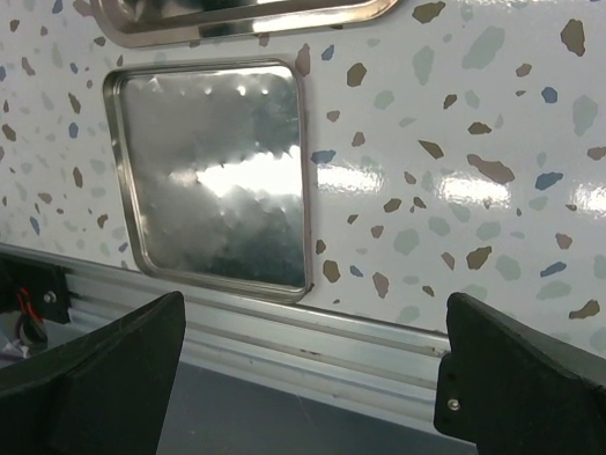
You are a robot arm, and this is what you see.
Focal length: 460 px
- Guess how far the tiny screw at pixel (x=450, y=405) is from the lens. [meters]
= 0.332
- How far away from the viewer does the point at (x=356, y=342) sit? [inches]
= 14.3
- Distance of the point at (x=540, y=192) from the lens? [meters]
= 0.274
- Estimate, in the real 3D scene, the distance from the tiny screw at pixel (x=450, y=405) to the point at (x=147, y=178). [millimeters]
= 317
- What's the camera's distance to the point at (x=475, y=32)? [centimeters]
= 26.6
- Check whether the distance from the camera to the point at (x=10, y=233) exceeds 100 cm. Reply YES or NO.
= NO
